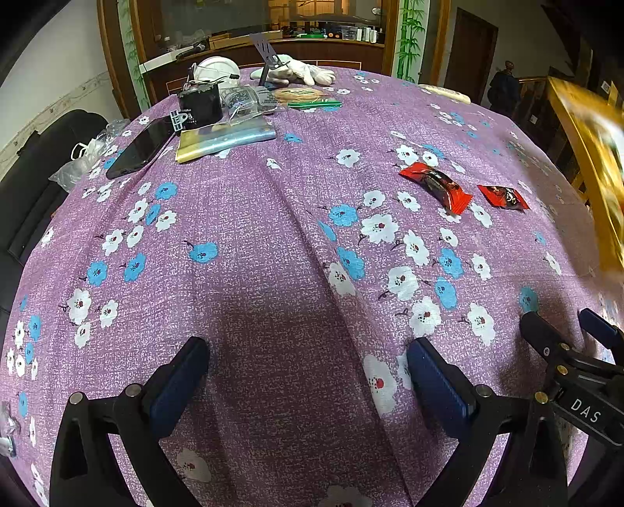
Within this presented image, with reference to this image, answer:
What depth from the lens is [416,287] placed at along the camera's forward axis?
124 millimetres

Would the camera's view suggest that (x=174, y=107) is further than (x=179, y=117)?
Yes

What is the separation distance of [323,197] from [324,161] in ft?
0.162

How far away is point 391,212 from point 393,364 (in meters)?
0.104

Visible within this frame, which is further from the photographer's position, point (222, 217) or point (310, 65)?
point (310, 65)

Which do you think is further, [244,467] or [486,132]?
[486,132]

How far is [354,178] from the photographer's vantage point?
18.1 cm

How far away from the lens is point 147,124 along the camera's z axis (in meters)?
0.269

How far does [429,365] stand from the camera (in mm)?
83

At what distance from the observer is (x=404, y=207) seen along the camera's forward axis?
163 millimetres

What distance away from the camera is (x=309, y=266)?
13.8 centimetres

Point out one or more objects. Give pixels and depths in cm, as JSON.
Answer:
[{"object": "dark pot", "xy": [201, 103], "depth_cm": 23.2}, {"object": "phone", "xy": [140, 148], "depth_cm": 22.5}]

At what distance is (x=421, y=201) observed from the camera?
6.68 inches

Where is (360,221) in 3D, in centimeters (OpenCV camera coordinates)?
(3.5, -3.2, 15.5)

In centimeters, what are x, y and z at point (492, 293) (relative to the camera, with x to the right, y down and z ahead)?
(12.4, 1.6, 12.7)

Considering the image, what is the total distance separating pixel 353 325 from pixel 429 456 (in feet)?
0.259

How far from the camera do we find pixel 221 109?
0.258 metres

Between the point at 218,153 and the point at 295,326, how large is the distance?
0.632 feet
